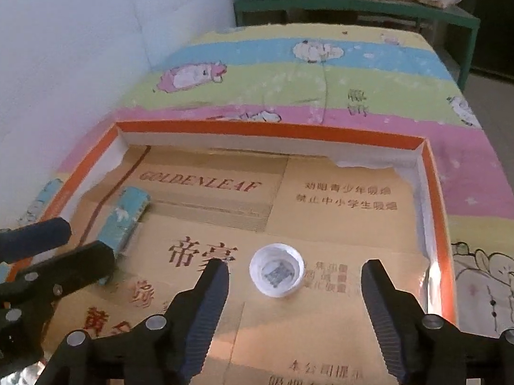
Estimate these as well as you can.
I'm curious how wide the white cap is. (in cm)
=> The white cap: about 3.1 centimetres.
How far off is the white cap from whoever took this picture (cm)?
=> 16.4 centimetres from the camera.
